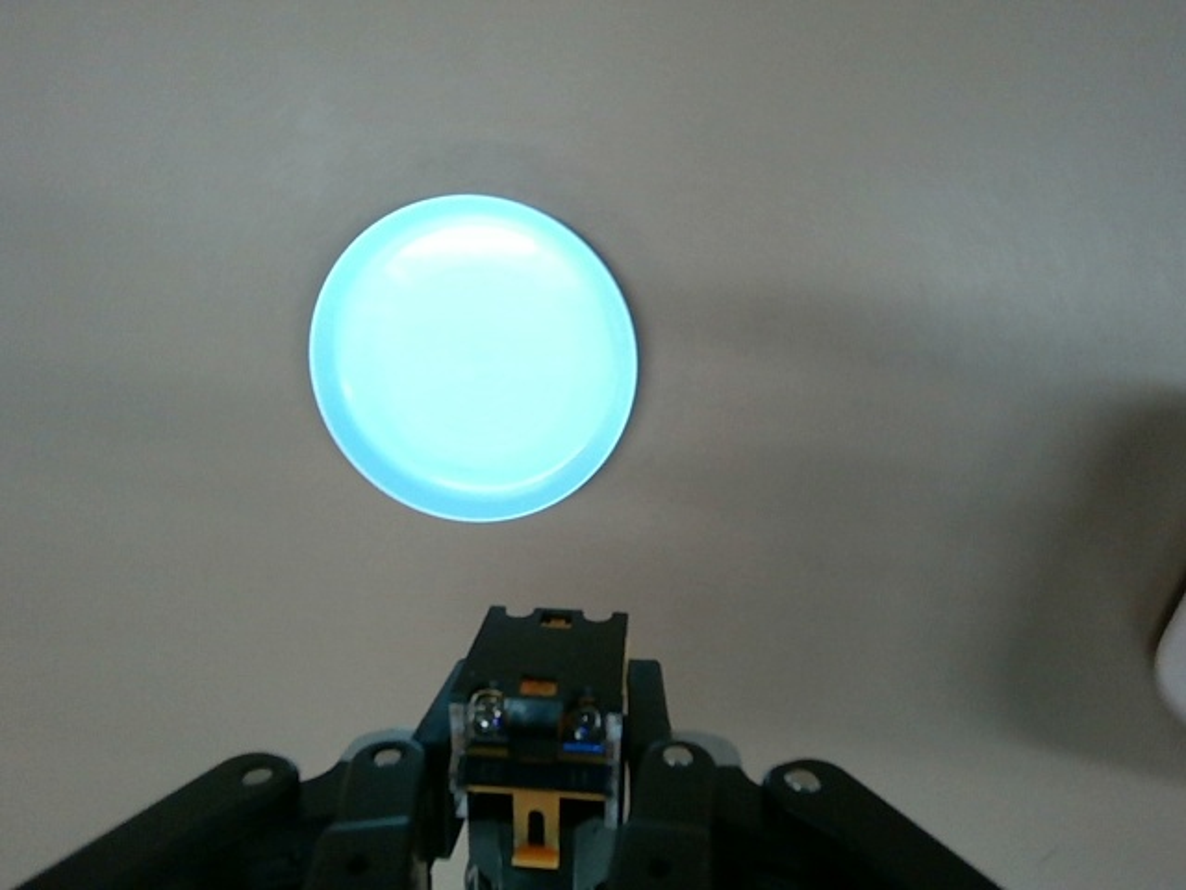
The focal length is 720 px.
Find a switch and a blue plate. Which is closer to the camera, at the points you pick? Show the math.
Switch: pixel (540, 733), depth ≈ 11.9 cm
Blue plate: pixel (473, 358), depth ≈ 42.1 cm
Depths: 11.9 < 42.1
Closer to the camera: switch
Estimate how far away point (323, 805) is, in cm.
11.1
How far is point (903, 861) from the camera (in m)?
0.091
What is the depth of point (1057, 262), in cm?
40.2
